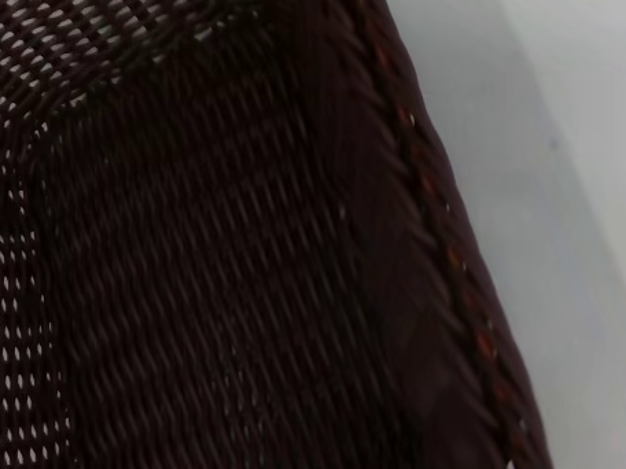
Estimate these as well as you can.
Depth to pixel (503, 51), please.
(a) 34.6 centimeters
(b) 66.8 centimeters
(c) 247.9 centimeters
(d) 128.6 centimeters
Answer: (a)
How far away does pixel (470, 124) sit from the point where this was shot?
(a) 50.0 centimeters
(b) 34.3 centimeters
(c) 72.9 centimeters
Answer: (b)
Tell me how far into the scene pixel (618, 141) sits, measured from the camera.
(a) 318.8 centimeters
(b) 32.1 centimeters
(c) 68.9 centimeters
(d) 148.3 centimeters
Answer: (b)
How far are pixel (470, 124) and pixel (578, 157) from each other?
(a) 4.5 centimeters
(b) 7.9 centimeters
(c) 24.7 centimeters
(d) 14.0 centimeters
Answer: (a)
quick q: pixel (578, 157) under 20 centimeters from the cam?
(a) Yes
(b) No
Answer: (b)
